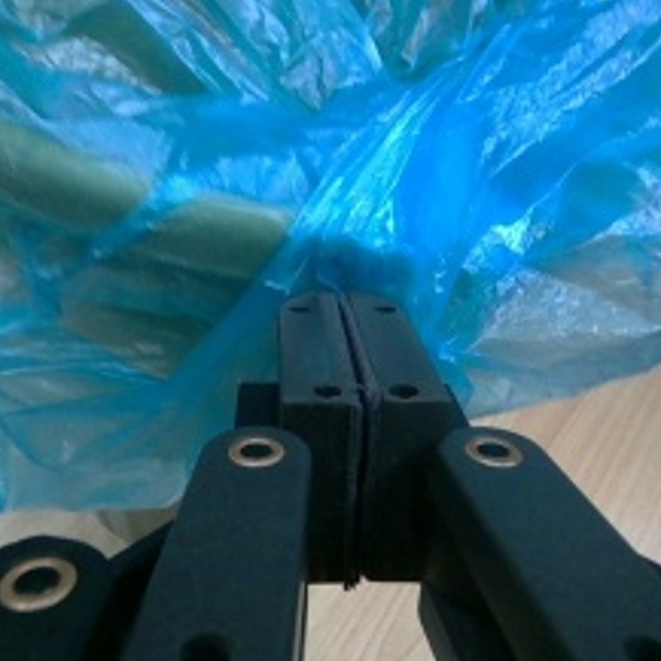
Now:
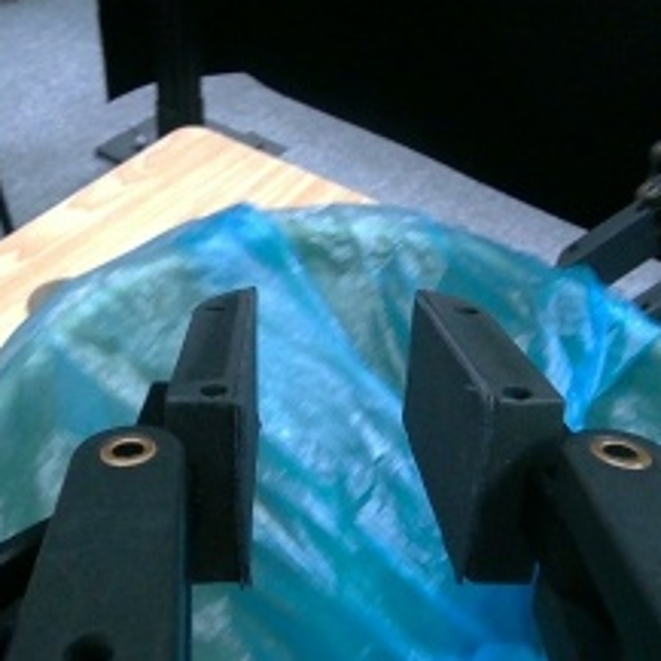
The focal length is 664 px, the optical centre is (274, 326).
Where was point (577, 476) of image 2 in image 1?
on the gripper
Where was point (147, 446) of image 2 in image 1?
on the gripper
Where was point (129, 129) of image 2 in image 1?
hidden
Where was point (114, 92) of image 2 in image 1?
hidden
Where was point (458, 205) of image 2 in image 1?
hidden
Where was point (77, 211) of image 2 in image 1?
hidden
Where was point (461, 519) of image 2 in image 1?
on the gripper
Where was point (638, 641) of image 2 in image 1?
on the gripper
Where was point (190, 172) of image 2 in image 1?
hidden
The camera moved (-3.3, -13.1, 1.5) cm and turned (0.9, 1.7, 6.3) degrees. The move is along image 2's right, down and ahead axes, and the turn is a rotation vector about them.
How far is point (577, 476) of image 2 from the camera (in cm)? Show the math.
Match in image 1: it moves with the camera, so can't triangulate
Estimated depth ≈ 6.7 cm
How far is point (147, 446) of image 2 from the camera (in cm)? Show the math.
Match in image 1: it moves with the camera, so can't triangulate
Estimated depth ≈ 7.2 cm
